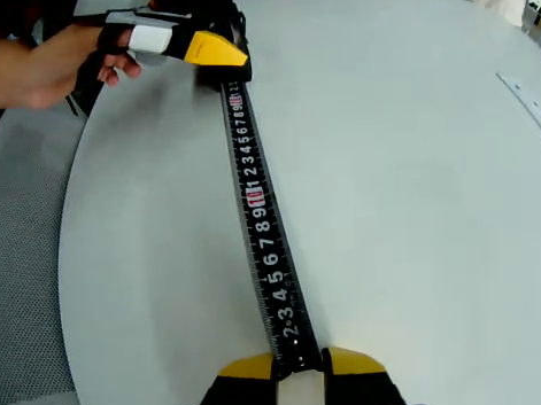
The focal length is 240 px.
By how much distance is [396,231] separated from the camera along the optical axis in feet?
0.44

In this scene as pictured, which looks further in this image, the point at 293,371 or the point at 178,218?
the point at 178,218

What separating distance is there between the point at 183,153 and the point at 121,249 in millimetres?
95

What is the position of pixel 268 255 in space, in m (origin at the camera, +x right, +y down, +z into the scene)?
(-0.001, 0.027, 0.122)

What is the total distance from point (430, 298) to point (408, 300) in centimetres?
1.5

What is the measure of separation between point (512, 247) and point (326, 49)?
0.26 m

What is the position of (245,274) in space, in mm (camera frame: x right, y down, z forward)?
(-16, 43, 142)

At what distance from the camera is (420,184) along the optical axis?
144mm

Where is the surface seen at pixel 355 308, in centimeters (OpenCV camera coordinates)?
(4.7, 5.9, 12.1)

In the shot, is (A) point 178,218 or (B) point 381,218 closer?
(B) point 381,218

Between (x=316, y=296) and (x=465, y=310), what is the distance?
0.10 meters

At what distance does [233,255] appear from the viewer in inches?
5.84

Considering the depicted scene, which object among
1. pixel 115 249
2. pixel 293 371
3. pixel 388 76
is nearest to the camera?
pixel 293 371

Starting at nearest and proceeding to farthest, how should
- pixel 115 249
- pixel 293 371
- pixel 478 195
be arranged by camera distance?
pixel 293 371 → pixel 478 195 → pixel 115 249

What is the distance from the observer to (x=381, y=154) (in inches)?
6.27

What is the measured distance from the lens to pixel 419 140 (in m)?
0.16

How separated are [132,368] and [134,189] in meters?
0.15

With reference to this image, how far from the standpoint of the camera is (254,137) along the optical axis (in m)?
0.17

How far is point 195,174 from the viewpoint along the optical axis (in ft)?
0.60

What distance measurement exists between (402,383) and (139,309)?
0.18 m

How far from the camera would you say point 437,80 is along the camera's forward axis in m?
0.19

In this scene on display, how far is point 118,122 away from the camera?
9.92 inches

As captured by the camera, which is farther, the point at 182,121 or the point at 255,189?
the point at 182,121
